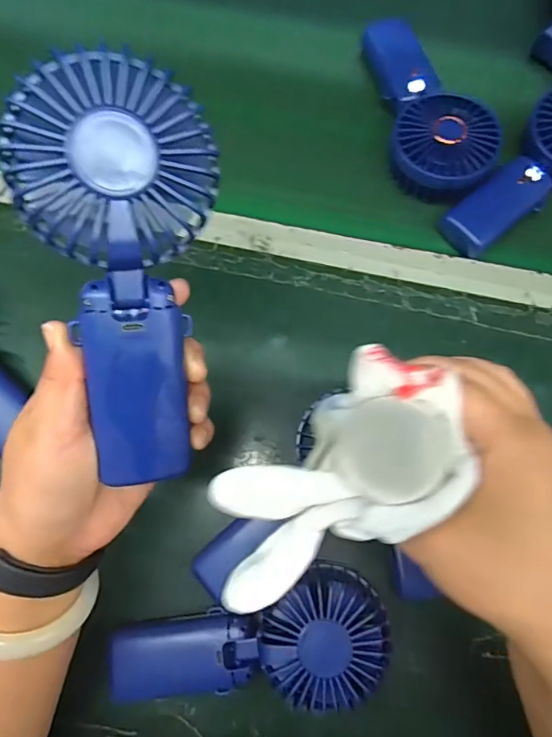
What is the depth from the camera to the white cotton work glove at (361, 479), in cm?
20.1
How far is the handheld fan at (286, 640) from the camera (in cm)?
32.6
